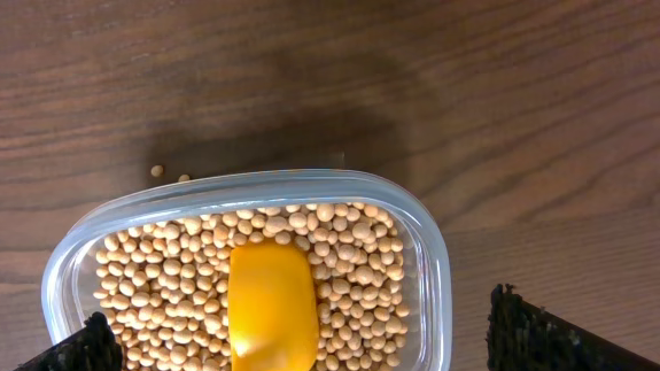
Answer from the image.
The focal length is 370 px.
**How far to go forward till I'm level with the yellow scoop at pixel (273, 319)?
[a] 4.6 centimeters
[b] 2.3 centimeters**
[a] 4.6 centimeters

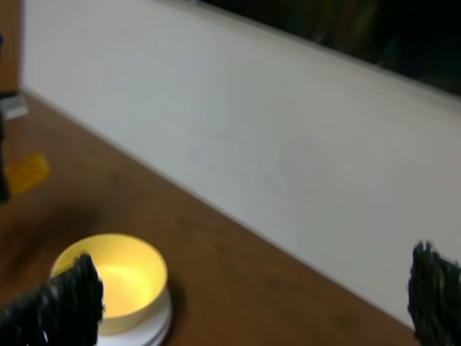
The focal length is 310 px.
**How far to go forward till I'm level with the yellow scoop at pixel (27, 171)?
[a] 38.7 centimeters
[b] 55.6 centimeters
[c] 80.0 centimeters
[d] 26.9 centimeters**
[d] 26.9 centimeters

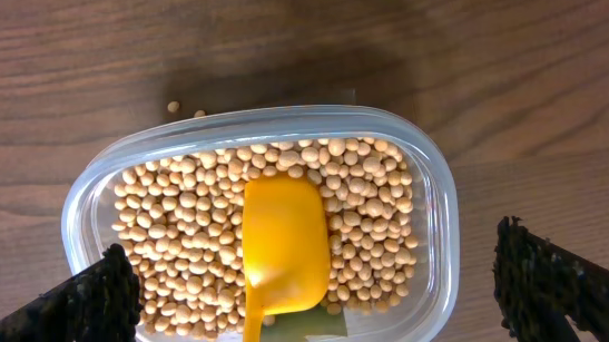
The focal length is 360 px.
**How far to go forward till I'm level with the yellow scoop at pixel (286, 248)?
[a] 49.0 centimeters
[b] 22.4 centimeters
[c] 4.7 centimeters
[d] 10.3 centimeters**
[c] 4.7 centimeters

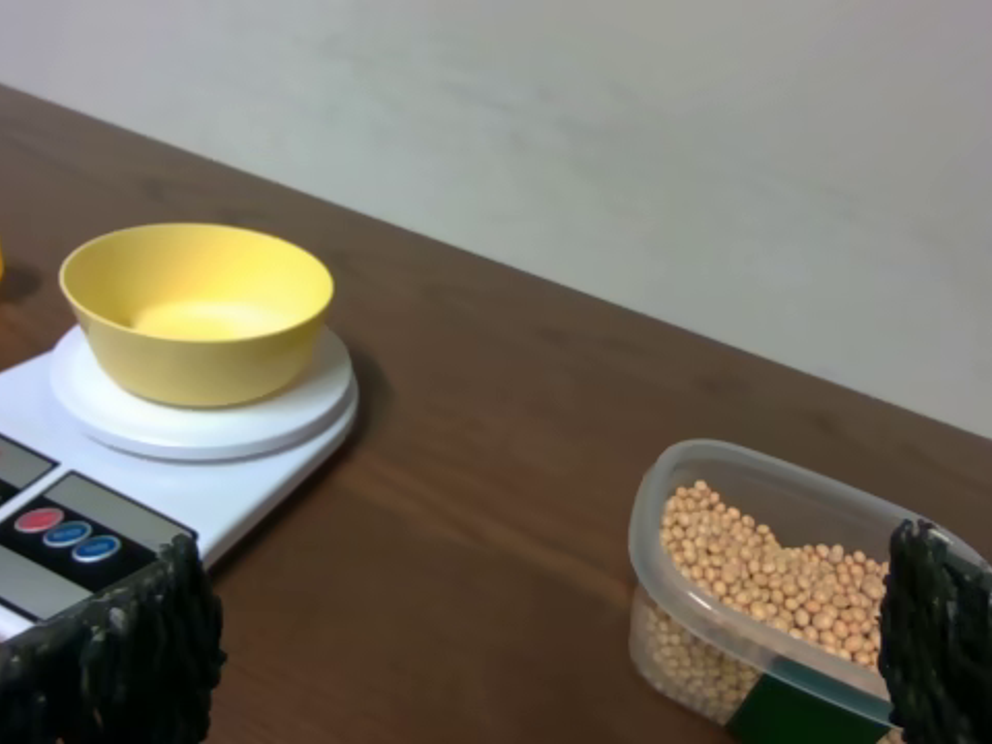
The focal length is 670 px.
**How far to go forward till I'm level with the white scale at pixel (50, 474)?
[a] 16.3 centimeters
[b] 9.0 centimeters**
[a] 16.3 centimeters

